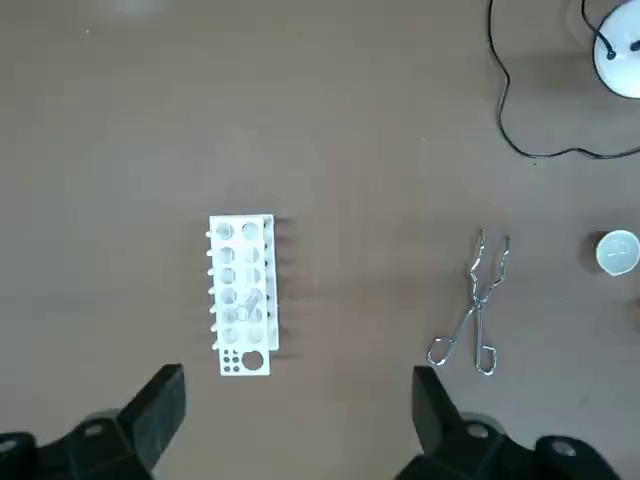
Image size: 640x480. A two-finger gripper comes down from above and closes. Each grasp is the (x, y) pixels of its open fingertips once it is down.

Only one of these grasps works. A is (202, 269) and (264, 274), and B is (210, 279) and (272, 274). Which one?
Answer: B

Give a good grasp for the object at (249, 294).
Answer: [[211, 283], [273, 292]]

